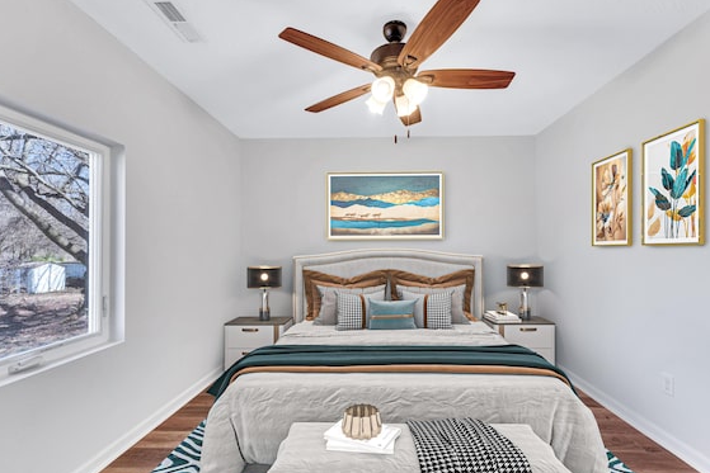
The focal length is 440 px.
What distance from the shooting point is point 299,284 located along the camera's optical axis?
4698mm

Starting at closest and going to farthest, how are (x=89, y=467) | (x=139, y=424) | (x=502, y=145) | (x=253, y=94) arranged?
(x=89, y=467), (x=139, y=424), (x=253, y=94), (x=502, y=145)

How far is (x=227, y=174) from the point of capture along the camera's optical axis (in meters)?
4.59

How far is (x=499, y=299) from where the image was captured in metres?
4.71

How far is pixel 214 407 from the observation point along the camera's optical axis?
239cm

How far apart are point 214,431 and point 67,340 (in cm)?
97

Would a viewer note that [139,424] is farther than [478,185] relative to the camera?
No

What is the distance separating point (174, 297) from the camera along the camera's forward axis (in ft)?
11.4

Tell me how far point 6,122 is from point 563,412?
10.1 feet

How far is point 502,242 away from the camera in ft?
15.6

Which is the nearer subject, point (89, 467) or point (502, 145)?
point (89, 467)

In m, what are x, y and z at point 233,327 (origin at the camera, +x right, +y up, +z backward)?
(-1.20, -0.91, -4.37)

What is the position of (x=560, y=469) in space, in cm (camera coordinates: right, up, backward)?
(84, -95, -173)

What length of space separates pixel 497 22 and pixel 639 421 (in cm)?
277

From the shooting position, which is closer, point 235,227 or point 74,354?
point 74,354

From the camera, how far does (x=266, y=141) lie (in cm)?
497

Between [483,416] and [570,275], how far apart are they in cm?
222

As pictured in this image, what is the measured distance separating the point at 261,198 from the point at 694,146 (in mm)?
3914

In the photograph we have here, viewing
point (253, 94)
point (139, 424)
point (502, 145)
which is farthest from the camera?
point (502, 145)

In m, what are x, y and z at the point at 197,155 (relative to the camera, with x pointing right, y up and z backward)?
(-1.37, 0.71, -3.87)

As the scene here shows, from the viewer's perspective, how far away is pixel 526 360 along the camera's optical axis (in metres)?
2.54

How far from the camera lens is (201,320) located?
394 centimetres

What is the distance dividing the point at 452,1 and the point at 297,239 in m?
3.44
